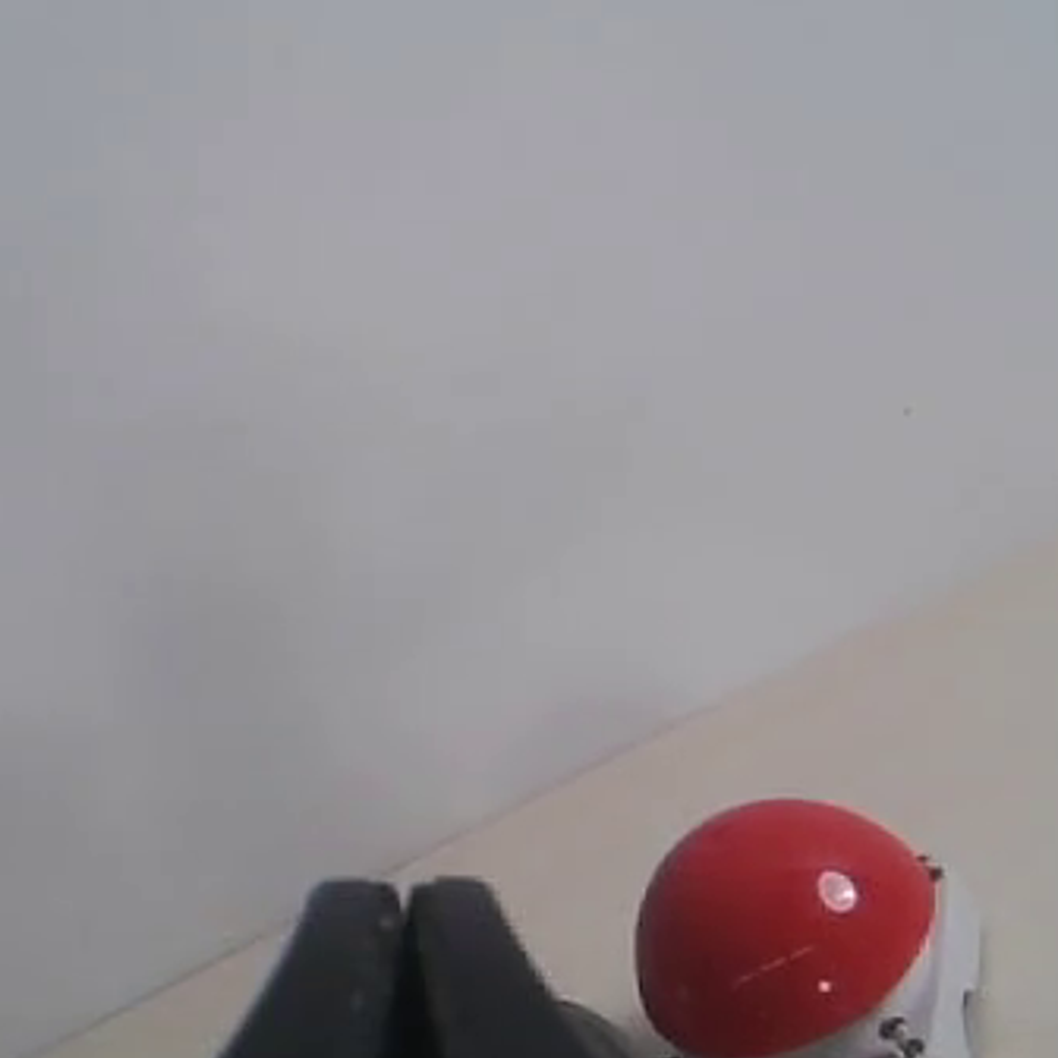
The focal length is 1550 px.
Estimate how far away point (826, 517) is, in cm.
68.7
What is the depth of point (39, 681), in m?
0.740
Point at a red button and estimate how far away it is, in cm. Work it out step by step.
Pixel: (788, 908)
Endpoints: (637, 930), (930, 930)
Size in pixels = 930 − 637 = 293 px
Actual size ≈ 8.4 cm
Depth = focal length × actual size ÷ size in pixels = 1550 × 8.4 ÷ 293 = 44.4 cm
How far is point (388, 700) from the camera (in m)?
0.735
